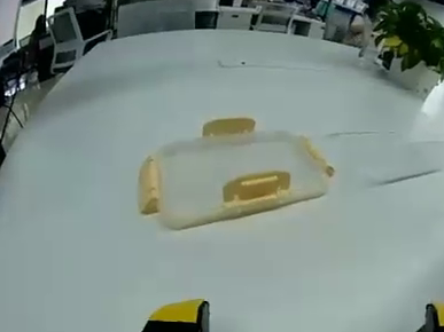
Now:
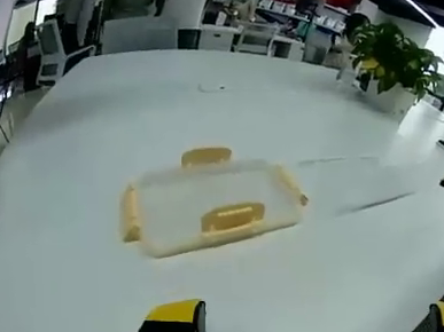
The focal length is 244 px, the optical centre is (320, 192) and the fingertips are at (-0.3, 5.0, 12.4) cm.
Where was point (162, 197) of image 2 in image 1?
[183, 166]
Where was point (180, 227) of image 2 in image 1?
[201, 197]
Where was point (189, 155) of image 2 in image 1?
[211, 125]
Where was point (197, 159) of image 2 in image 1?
[220, 130]
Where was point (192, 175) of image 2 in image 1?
[214, 146]
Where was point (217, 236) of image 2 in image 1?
[240, 206]
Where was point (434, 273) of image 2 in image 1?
out of view
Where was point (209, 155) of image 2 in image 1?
[232, 125]
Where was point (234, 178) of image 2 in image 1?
[258, 147]
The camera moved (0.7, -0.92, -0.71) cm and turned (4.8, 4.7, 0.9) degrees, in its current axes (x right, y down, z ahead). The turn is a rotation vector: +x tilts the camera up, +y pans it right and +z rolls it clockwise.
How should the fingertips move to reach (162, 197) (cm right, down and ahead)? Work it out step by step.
Same point in image 1: (183, 166)
Lens distortion: too large to triangulate
Depth ≈ 21.6 cm
Right of the camera ≈ -16.5 cm
Down from the camera ≈ 0.5 cm
From the fingertips = (right, down, depth) - fingertips = (-16.5, 0.5, 21.6) - (-0.3, 5.0, 12.4) = (-16.2, -4.5, 9.2) cm
Would the fingertips close on that exact spot? no
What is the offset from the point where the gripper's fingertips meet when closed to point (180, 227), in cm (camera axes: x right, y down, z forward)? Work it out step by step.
Same point in image 1: (201, 197)
Lens distortion: too large to triangulate
Depth ≈ 19.9 cm
Right of the camera ≈ -13.1 cm
Down from the camera ≈ 3.3 cm
From the fingertips = (right, down, depth) - fingertips = (-13.1, 3.3, 19.9) - (-0.3, 5.0, 12.4) = (-12.8, -1.7, 7.5) cm
Would the fingertips close on that exact spot? no
